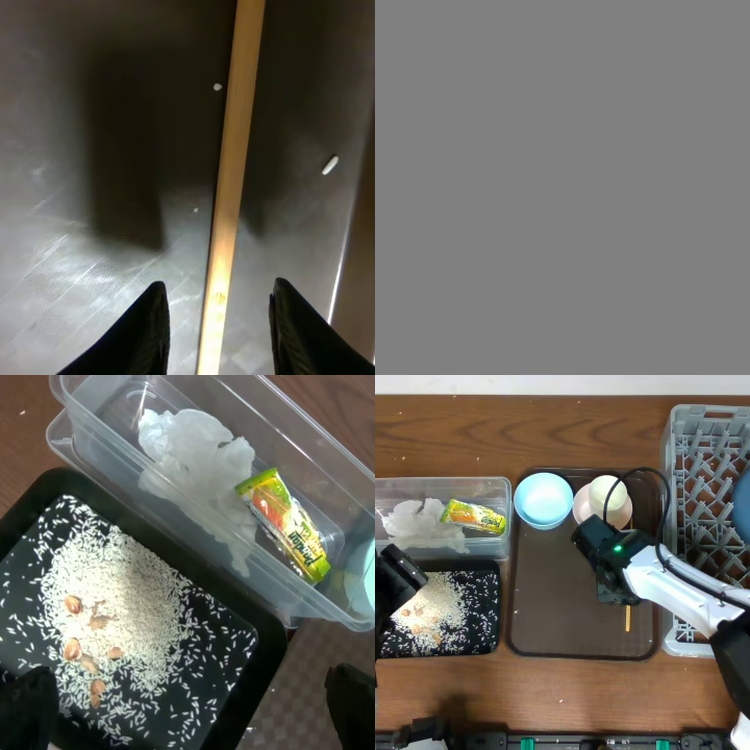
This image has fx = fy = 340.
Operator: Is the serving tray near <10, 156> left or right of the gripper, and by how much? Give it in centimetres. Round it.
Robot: Left 6 cm.
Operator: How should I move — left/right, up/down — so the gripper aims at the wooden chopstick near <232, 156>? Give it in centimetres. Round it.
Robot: Right 1 cm, up 4 cm.
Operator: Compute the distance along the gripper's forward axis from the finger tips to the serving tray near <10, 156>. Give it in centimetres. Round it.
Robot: 2 cm.
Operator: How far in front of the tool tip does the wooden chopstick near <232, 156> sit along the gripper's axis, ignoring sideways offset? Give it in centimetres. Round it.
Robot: 3 cm.
